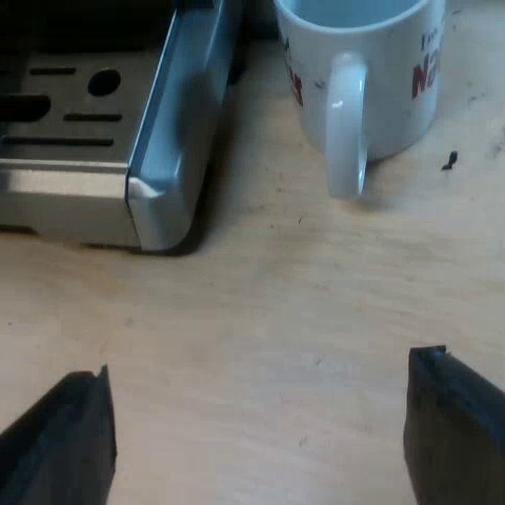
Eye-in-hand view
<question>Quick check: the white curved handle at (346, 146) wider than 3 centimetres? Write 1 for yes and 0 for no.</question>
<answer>0</answer>
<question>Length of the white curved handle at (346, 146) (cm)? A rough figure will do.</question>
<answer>7 centimetres</answer>
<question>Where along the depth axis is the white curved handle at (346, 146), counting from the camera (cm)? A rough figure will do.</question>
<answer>29 centimetres</answer>
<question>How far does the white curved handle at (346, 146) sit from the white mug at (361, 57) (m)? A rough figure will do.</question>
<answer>0.04 metres</answer>
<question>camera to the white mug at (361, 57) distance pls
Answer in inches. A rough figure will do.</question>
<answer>11 inches</answer>
